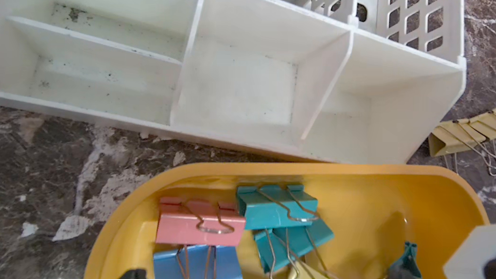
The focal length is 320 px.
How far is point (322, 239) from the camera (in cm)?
22.0
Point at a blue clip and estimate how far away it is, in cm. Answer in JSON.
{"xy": [272, 207], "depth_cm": 20.5}
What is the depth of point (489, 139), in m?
0.290
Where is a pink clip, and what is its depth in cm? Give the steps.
Location: (193, 222)
Edges: (159, 219), (244, 227)
Span in pixels = √((244 − 159)² + (227 − 219)²) = 85 px
True span ≈ 5.0 cm
Depth = focal length × true span ÷ span in pixels = 320 × 5.0 ÷ 85 = 18.8 cm
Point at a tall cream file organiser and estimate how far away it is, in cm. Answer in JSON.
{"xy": [249, 92], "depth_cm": 21.0}
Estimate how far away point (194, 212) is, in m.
0.187
